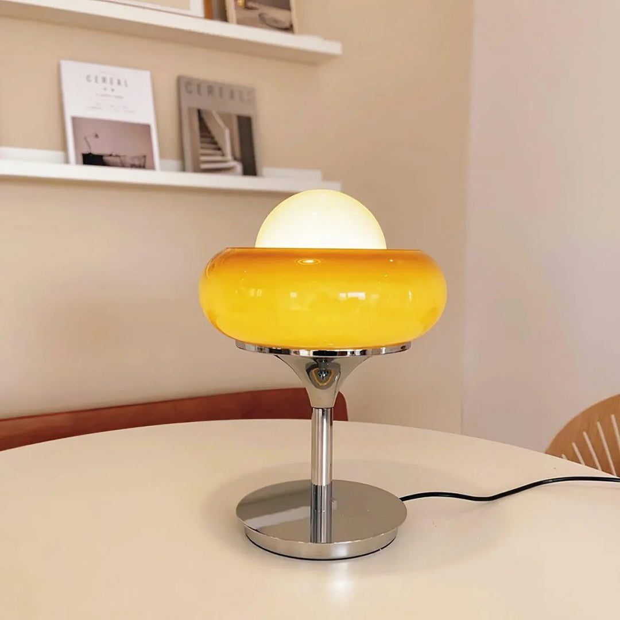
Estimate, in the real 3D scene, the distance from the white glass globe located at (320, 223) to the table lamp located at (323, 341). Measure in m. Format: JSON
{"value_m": 0.15}
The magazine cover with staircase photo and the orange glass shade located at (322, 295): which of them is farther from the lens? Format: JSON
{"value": "magazine cover with staircase photo"}
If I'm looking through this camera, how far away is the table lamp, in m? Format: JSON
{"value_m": 1.21}
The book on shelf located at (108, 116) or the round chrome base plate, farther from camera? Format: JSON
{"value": "book on shelf"}
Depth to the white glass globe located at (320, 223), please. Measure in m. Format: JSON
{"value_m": 1.26}
